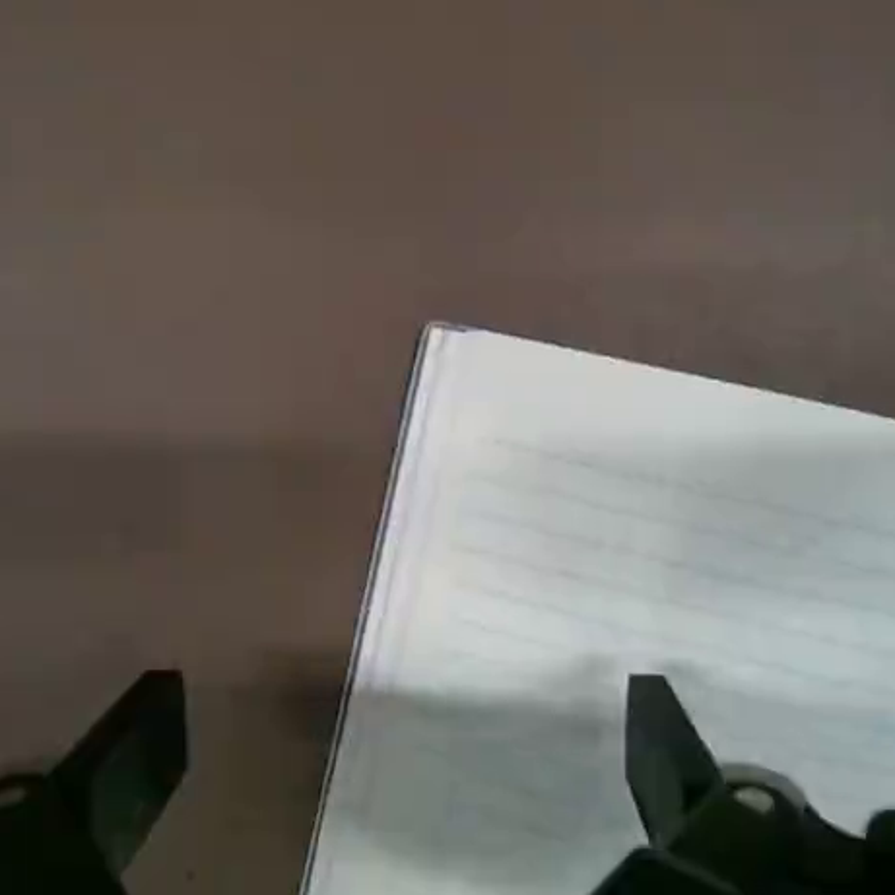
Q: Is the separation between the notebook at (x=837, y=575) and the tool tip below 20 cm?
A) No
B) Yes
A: B
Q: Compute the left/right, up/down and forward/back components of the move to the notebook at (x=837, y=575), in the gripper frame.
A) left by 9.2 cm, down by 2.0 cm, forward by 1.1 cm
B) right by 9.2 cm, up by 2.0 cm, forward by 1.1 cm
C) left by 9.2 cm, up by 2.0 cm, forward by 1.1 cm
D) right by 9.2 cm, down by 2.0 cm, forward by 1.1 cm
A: B
